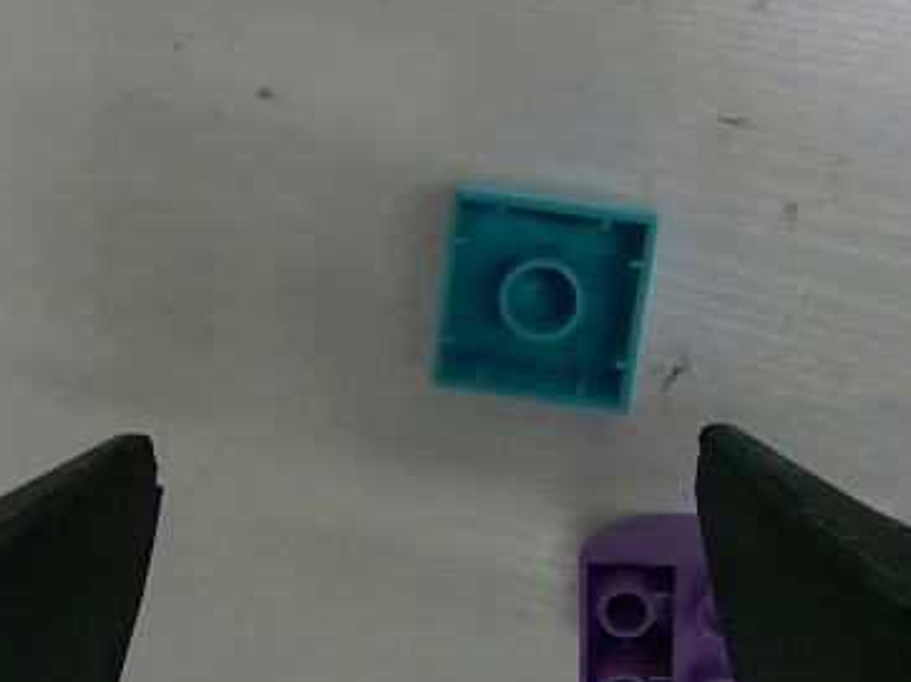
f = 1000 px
end effector tip to the purple two-by-four brick at pixel (653,660) distance (m):
0.058
the small square teal plastic brick at pixel (547,275) depth value (m):
0.156
